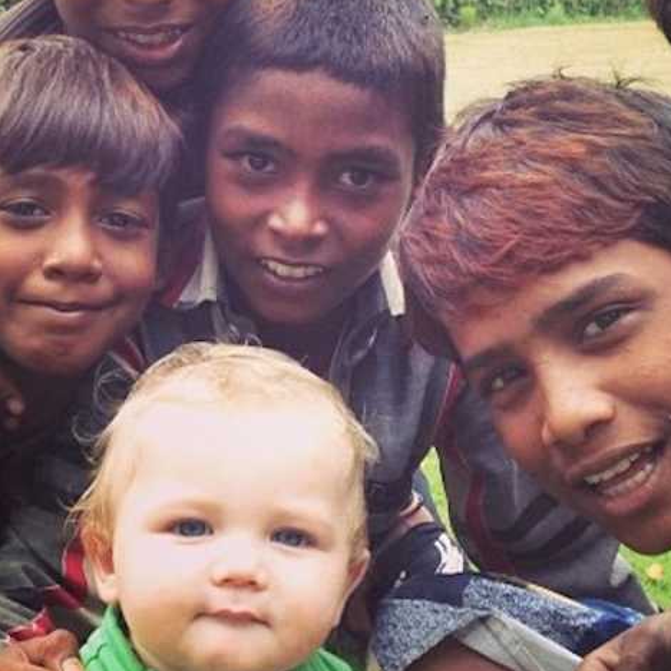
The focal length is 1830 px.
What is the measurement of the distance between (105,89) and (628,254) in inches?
22.3

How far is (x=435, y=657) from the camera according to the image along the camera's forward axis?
1.78m

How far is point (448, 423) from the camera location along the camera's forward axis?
1914 mm

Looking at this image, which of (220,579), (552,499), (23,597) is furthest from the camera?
(552,499)

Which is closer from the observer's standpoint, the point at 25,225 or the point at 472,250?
the point at 472,250

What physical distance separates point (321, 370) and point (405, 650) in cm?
29

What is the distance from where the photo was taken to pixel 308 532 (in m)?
1.30

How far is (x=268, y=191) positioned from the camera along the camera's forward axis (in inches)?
70.8

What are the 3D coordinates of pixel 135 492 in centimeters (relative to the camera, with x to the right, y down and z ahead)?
(-14, 11, 131)

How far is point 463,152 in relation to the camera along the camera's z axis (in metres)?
1.49

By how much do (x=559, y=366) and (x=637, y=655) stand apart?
42 cm

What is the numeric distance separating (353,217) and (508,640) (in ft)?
1.44

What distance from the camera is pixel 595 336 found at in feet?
4.49

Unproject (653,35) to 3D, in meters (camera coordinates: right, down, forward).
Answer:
(0.52, -0.49, 2.95)

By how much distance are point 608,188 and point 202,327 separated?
21.4 inches

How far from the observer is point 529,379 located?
1405 millimetres

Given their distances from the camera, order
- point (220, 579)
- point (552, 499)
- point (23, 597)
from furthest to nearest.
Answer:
1. point (552, 499)
2. point (23, 597)
3. point (220, 579)

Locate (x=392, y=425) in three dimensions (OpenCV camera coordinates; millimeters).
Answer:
(58, 91, 1868)

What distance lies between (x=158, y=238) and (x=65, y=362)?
0.17 m

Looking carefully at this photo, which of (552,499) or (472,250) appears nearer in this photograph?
(472,250)

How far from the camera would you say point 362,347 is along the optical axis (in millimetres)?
1866

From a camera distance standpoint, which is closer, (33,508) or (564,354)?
(564,354)

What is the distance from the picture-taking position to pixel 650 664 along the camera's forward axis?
1.67 m
